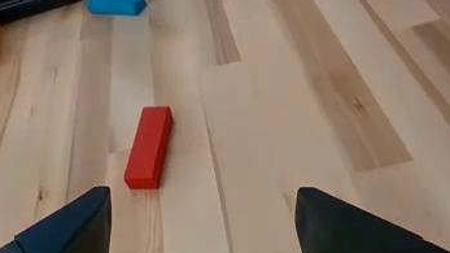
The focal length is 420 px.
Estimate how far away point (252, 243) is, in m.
0.271
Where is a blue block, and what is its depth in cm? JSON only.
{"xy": [117, 4], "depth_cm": 50.8}
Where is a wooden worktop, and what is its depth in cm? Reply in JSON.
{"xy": [372, 92], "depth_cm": 32.9}
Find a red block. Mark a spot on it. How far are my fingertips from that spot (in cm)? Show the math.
Where the fingertips would meet: pixel (207, 208), depth ≈ 11.0 cm
Red block: pixel (148, 147), depth ≈ 33.1 cm
Ahead = object depth - fingertip depth = 33.1 - 11.0 = 22.1 cm
Right of the fingertips ≈ -2.6 cm
Down from the fingertips ≈ -1.0 cm
Distance = √(ahead² + right² + down²) = √(22.1² + (-2.6)² + (-1.0)²) = 22.3 cm
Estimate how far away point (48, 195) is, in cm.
34.6
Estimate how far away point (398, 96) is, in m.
0.319
